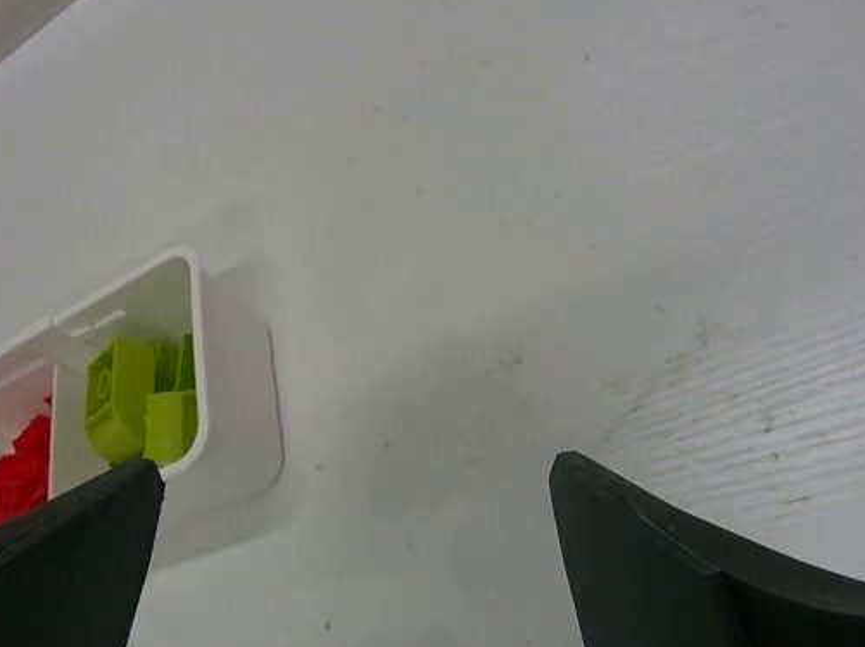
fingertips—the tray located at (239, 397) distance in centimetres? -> 13.2
